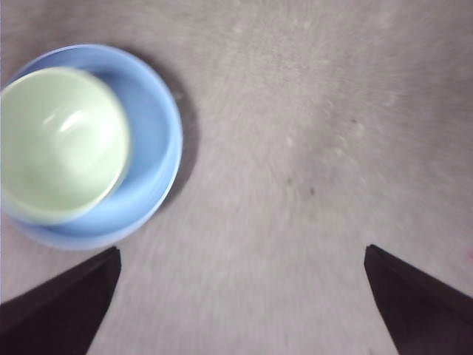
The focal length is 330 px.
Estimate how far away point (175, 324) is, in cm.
33.5
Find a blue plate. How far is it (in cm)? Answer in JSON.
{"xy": [145, 96], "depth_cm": 34.5}
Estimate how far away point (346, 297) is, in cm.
32.4
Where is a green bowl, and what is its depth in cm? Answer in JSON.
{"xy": [66, 133], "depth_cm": 34.4}
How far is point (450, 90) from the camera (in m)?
0.33
